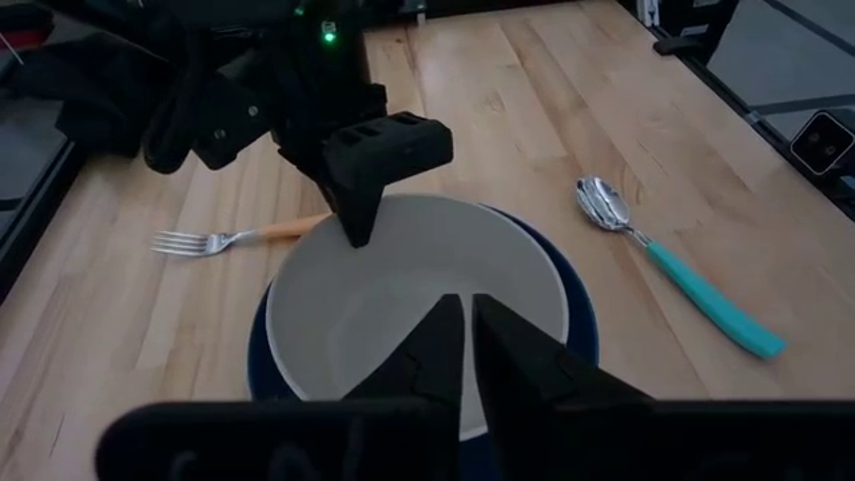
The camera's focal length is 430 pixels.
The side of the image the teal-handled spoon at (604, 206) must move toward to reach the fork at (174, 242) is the left.
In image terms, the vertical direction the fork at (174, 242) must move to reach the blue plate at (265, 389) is down.
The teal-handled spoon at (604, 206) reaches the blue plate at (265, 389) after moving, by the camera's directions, 9.1 inches to the left, 4.2 inches down and 5.4 inches back.
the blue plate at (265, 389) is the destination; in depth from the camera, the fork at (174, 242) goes closer
